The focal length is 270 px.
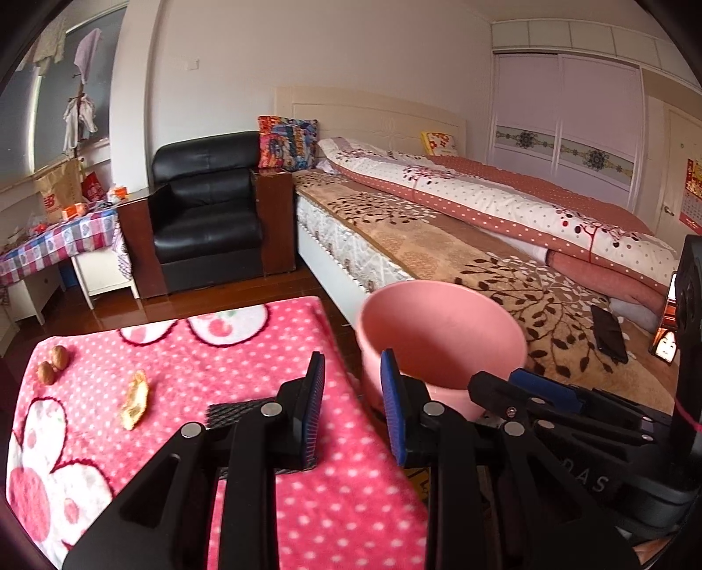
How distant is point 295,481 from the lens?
180mm

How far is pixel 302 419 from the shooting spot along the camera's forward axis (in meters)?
0.08

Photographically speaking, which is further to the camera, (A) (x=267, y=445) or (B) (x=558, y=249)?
(B) (x=558, y=249)

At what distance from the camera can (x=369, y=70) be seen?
1.61 meters

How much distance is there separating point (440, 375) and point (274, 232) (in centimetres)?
109.7

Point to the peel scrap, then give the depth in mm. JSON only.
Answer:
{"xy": [135, 399], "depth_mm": 211}

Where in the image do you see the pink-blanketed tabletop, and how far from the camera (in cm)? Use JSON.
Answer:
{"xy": [322, 511], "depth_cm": 15.7}

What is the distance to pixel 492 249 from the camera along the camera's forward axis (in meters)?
0.58

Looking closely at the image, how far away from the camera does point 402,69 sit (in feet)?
5.56

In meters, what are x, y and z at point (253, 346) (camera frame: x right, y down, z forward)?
(-0.123, 0.071, 0.316)

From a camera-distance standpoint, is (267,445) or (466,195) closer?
(267,445)

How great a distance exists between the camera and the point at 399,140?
1928 mm

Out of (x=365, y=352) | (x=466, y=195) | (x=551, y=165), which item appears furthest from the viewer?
(x=551, y=165)

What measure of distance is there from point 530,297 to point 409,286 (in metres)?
0.23

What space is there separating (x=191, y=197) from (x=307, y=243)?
82.4 centimetres

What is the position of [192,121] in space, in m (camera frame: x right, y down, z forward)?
(-1.082, -1.139, 1.333)

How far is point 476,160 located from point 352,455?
3.02m

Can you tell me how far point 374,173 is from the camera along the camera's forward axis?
1.08 m

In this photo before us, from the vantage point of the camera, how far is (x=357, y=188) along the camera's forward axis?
43.84 inches
